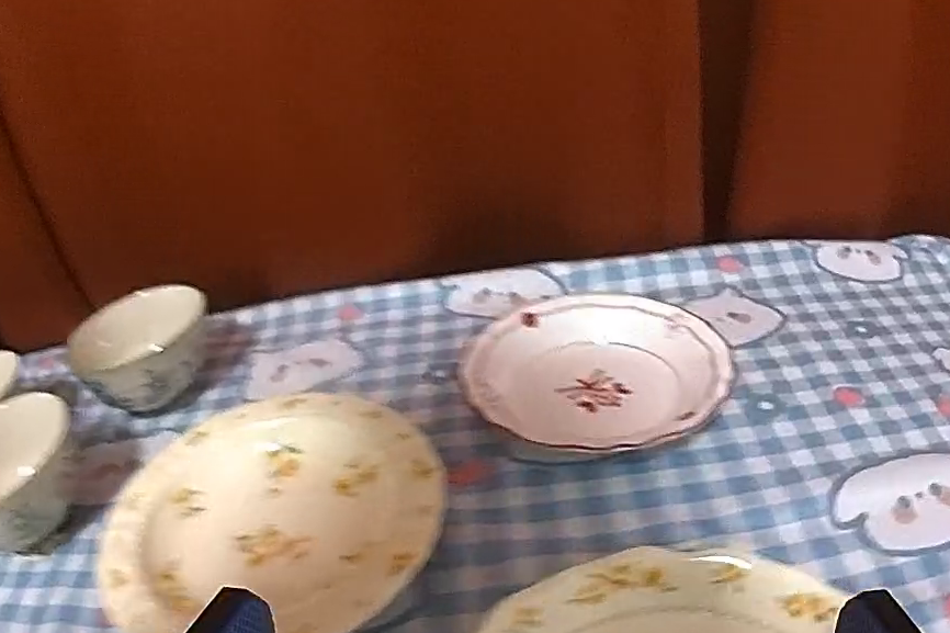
the flowered plate at (579, 376) physical width = 6.9 inches
farther of the flowered plate at (579, 376) and the white floral plate at (305, 500) = the flowered plate
measured distance the flowered plate at (579, 376) to the white floral plate at (305, 500) = 7.9 inches
